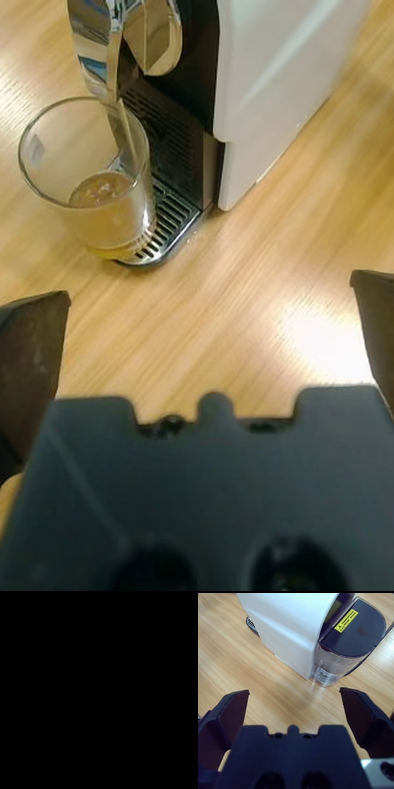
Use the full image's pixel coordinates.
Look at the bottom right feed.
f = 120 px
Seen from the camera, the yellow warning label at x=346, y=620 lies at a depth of 19.0 centimeters.
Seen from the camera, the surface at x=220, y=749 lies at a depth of 8.2 centimeters.
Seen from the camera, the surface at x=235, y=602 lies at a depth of 42.3 centimeters.
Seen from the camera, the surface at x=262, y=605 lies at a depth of 20.4 centimeters.
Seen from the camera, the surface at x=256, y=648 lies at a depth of 37.5 centimeters.
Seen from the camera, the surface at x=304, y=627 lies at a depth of 17.9 centimeters.
